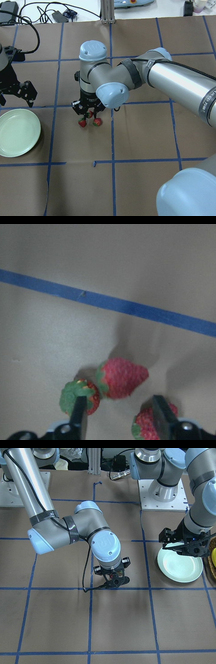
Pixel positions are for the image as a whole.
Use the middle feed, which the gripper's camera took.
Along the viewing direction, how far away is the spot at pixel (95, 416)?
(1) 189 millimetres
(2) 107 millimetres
1
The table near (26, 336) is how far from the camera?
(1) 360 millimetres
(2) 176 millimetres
2
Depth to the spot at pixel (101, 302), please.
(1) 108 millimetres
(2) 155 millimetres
2
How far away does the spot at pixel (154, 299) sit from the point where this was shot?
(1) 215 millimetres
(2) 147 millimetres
2
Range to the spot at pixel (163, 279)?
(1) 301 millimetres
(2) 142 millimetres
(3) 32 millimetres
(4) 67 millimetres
2
